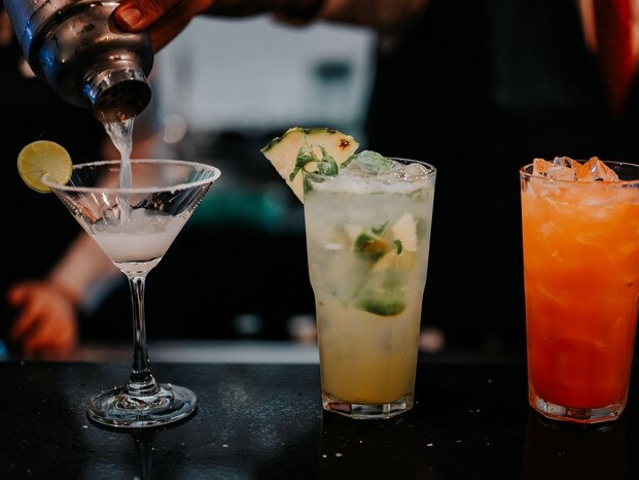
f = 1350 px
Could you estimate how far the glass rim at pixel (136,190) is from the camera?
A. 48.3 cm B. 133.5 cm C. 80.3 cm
C
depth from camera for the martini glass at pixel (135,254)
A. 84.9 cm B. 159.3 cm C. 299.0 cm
A
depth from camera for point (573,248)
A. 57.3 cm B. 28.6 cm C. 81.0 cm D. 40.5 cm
C
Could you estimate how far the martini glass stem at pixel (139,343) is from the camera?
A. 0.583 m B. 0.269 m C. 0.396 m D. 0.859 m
D
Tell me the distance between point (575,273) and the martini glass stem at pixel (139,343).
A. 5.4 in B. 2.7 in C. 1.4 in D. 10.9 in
D
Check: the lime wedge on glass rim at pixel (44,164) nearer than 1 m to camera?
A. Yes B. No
A
